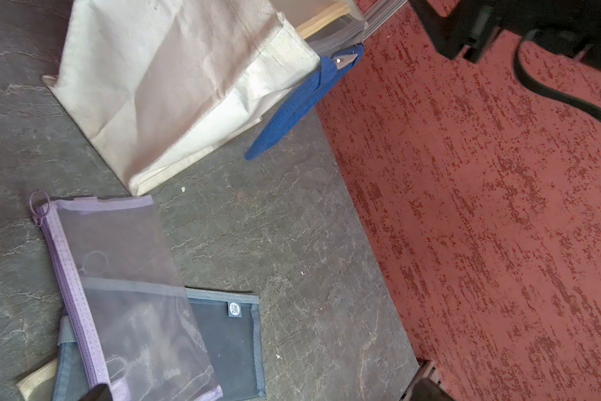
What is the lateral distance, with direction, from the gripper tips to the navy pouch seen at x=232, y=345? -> Probably 38 millimetres left.
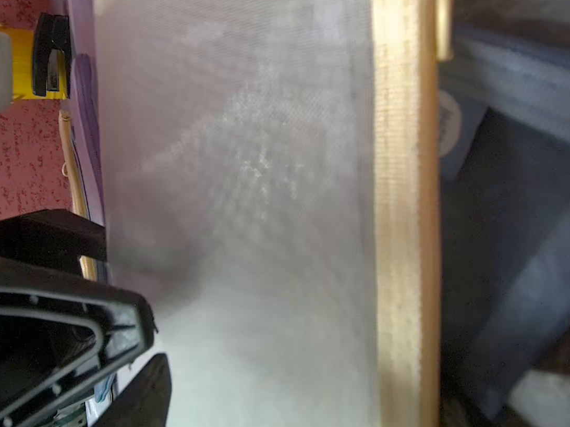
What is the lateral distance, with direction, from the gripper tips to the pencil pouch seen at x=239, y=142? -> Probably 14 millimetres left.
